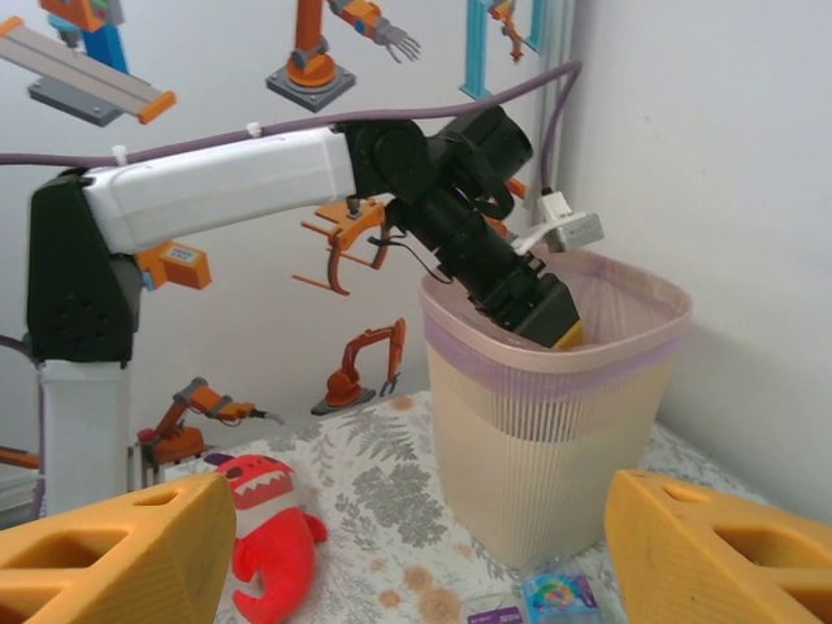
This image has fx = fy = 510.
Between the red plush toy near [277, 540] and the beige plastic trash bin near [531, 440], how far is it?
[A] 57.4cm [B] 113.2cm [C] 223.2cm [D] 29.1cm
[D]

